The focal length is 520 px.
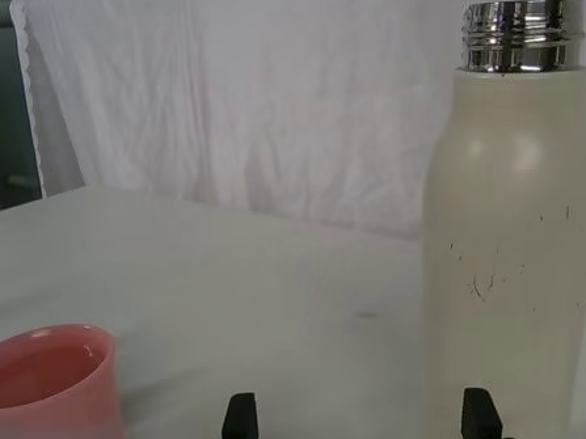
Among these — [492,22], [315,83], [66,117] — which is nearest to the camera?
[492,22]

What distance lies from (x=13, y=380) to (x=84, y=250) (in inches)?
15.45

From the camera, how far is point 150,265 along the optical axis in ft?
1.919

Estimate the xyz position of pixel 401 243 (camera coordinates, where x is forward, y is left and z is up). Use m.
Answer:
(0.590, -0.127, -0.028)

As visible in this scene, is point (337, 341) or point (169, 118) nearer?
point (337, 341)

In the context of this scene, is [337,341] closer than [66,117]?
Yes

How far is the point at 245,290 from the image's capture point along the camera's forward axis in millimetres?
504

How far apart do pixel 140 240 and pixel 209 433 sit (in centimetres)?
38.4

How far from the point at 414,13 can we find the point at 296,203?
0.297m

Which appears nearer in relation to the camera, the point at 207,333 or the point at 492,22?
the point at 492,22

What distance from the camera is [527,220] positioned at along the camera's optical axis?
0.556 feet

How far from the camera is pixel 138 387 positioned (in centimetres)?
37.1

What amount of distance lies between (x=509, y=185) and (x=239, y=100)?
60.3cm

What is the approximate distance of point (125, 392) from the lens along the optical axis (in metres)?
0.365

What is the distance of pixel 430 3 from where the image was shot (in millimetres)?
532

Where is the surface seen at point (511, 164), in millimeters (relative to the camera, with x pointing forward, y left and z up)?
(168, -73, 18)

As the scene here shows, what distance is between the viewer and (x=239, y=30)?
696 mm

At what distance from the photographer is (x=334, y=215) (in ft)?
2.282

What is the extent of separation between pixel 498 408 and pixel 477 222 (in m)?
0.081

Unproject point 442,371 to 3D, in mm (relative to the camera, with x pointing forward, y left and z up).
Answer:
(207, -62, -63)

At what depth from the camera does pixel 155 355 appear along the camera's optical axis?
0.409 meters

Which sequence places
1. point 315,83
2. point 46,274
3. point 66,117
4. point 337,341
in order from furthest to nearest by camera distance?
point 66,117, point 315,83, point 46,274, point 337,341

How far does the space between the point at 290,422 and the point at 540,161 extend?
22.8 centimetres
